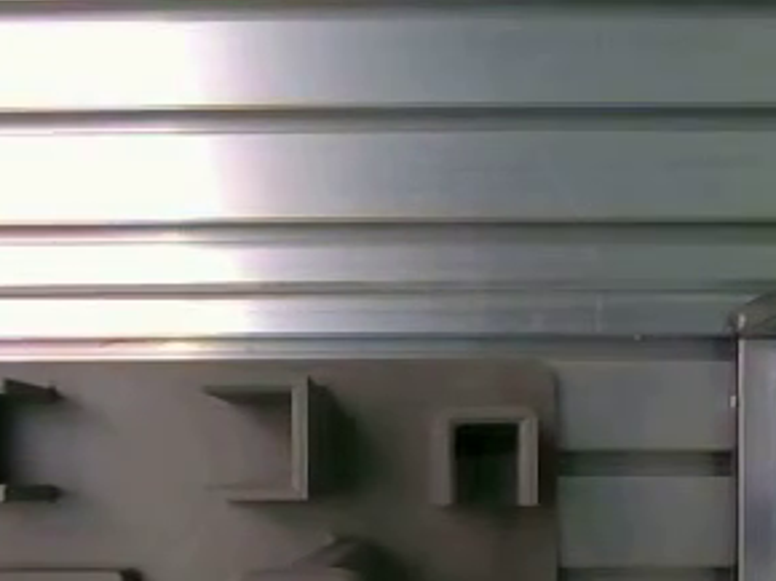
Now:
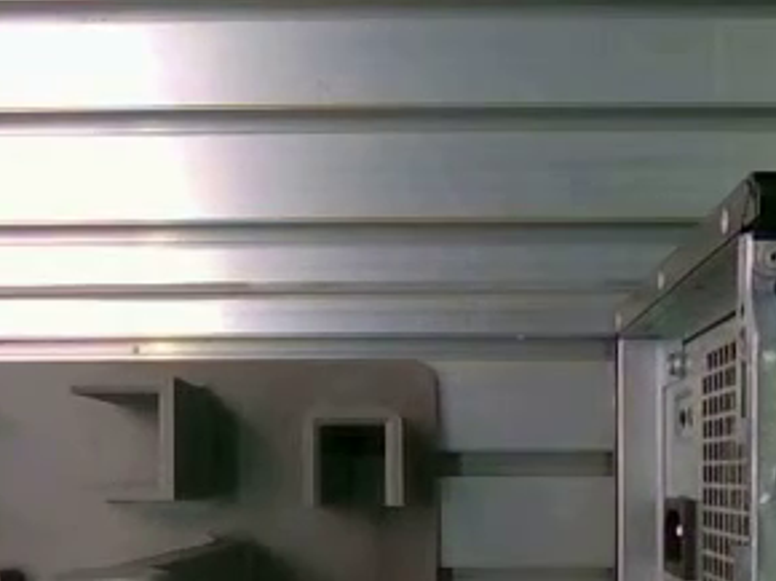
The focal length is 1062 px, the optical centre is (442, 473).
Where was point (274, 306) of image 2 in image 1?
[385, 305]
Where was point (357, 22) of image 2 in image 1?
[473, 21]
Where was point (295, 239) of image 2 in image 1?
[412, 238]
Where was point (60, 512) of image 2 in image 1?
[178, 512]
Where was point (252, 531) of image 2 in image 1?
[371, 531]
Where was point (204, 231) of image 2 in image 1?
[321, 230]
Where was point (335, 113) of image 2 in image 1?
[452, 112]
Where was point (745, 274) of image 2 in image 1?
out of view
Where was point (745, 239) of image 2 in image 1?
out of view
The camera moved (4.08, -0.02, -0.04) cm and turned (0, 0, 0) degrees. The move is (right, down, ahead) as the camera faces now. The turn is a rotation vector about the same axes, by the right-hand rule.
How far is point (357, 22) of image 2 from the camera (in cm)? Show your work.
Match in image 1: (473, 21)
Lens distortion: small
With the camera's turn undone = (473, 21) rotated by (0, 0, 0) degrees = (473, 21)
Parallax in x = 473 - 357 = 116 px
Pixels from centre = 473 - 442 = 31 px
Depth = (focal length × move right - pixels from centre × move ahead) / parallax = (1062 × 4.08 - 31 × (-0.04)) / 116 = (4332.96 - (-1.24)) / 116 = 4334.2 / 116 = 37.4 cm
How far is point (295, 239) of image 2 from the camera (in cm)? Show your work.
Match in image 1: (412, 238)
Lens distortion: small
With the camera's turn undone = (412, 238) rotated by (0, 0, 0) degrees = (412, 238)
Parallax in x = 412 - 295 = 117 px
Pixels from centre = 412 - 442 = -30 px
Depth = (focal length × move right - pixels from centre × move ahead) / parallax = (1062 × 4.08 - (-30) × (-0.04)) / 117 = (4332.96 - 1.2) / 117 = 4331.76 / 117 = 37.0 cm
